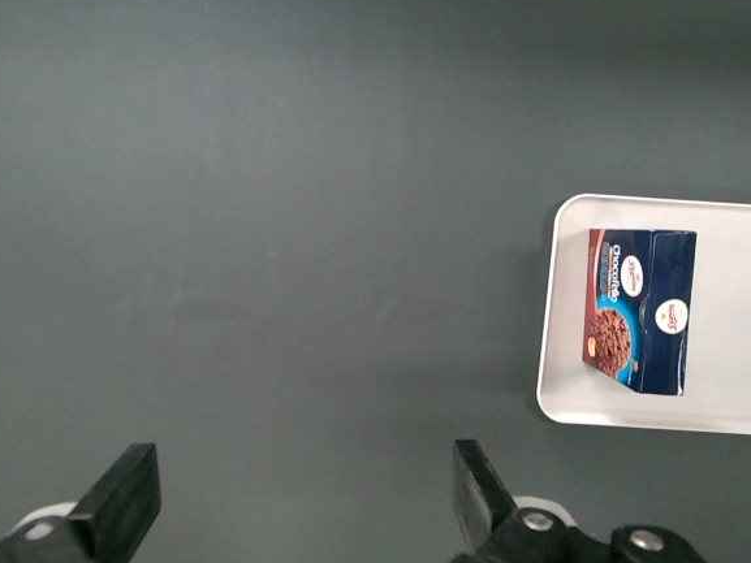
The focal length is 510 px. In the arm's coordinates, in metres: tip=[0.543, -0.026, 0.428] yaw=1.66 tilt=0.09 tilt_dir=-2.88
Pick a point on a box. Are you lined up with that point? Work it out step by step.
Box: pixel (643, 307)
Where the gripper would land: (331, 296)
Offset right in the picture ≈ 0.290 m
Offset up in the picture ≈ 0.001 m
Picture right, in the arm's axes = (cos(yaw), sin(yaw)) = (cos(1.66), sin(1.66)) = (-0.089, 0.996)
Picture up, in the arm's axes = (-sin(yaw), cos(yaw)) = (-0.996, -0.089)
Move = offset right × picture right + offset up × picture up = 0.290 × (-0.089, 0.996) + 0.001 × (-0.996, -0.089) = (-0.027, 0.289) m
Target = tip + move = (0.543, -0.026) + (-0.027, 0.289) = (0.516, 0.263) m
Distance to move = √((-0.027)² + 0.289²) = 0.290 m
Lined up (within 0.02 m)? 0.290 ≥ 0.02, so no
